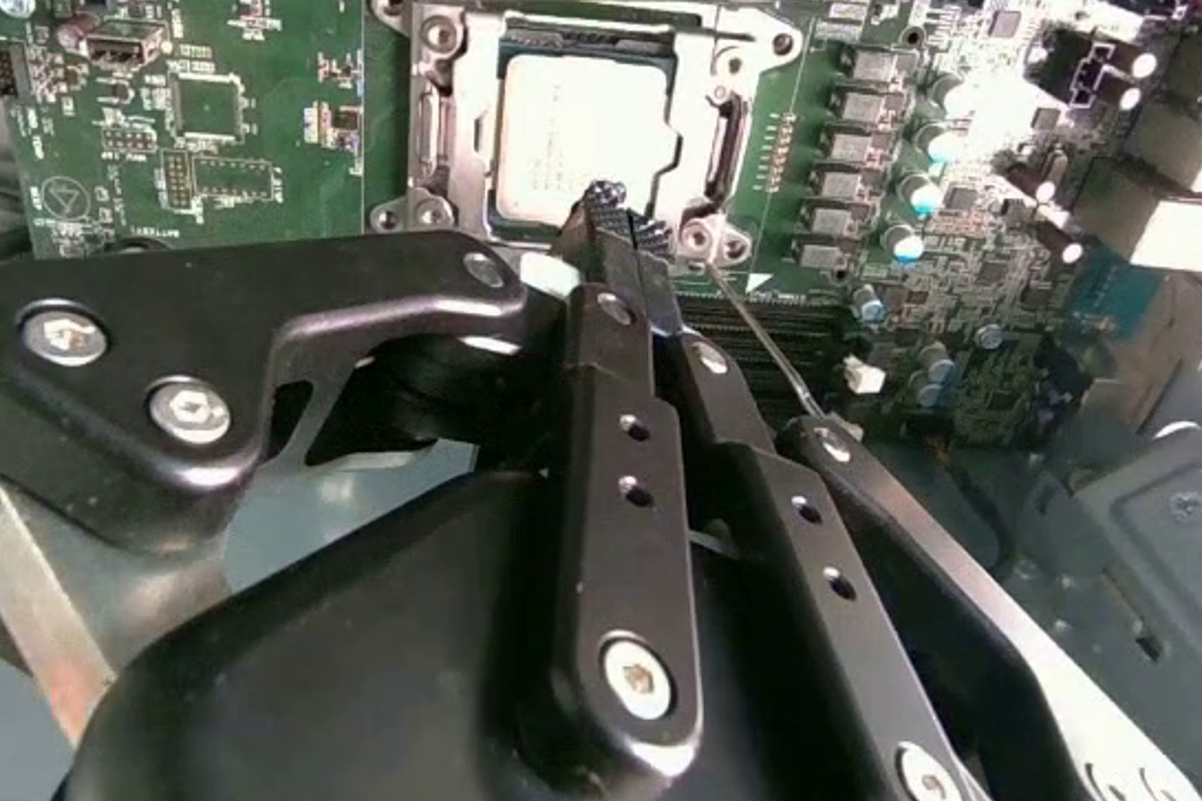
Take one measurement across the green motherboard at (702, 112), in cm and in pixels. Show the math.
Actual span: about 28.6 cm
Edges: (7, 112), (1136, 112)
Span in the image = 1136 - 7 = 1129 px
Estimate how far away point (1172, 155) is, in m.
0.21
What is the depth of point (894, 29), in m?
0.21
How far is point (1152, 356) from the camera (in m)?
0.23
